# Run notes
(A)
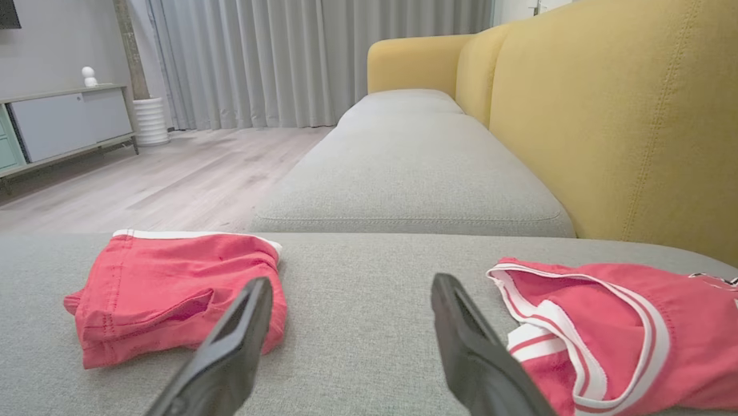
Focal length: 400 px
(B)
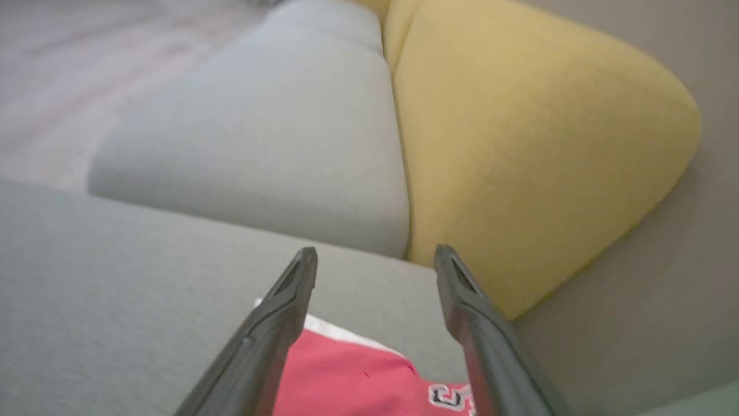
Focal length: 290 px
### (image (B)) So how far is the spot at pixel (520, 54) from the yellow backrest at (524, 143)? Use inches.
Roughly 5.6 inches in a straight line.

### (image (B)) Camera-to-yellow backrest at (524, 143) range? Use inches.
Its depth is about 15.6 inches.

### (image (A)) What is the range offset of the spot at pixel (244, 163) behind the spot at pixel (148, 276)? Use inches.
89.8 inches.

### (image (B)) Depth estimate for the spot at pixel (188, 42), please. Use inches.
I'd estimate 69.6 inches.

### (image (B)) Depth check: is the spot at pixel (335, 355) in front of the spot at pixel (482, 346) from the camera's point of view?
No

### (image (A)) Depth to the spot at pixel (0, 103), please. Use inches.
Maybe 76.1 inches.

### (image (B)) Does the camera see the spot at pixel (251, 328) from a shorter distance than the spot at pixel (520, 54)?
Yes

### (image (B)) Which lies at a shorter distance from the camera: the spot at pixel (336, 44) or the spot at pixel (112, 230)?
It looks like the spot at pixel (112, 230) is nearer.

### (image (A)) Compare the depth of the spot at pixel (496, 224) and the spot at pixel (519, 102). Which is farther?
The spot at pixel (519, 102), by depth.

